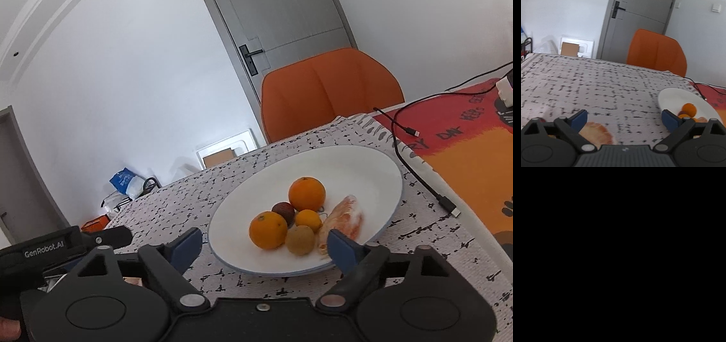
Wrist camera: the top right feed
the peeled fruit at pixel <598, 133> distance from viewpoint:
18.8 centimeters
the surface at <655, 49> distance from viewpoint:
80.3 centimeters
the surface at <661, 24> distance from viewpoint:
159.4 centimeters
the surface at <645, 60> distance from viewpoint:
76.9 centimeters
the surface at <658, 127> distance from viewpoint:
25.3 centimeters
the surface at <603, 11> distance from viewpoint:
140.4 centimeters
